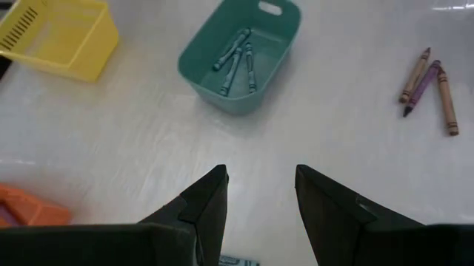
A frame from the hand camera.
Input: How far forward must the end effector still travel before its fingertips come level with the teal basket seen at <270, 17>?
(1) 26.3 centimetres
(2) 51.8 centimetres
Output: 1
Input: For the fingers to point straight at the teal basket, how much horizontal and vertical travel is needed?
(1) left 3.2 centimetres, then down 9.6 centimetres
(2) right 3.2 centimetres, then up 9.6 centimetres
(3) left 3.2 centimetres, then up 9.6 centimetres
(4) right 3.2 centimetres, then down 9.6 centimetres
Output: 2
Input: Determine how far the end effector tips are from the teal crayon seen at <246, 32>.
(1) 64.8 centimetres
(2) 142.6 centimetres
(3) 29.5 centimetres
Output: 3
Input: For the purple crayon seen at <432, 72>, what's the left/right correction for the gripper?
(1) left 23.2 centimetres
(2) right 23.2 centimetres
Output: 2
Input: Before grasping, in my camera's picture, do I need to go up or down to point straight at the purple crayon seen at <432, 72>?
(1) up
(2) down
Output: 1
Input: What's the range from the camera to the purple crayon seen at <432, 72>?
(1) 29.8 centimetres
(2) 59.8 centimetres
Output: 1
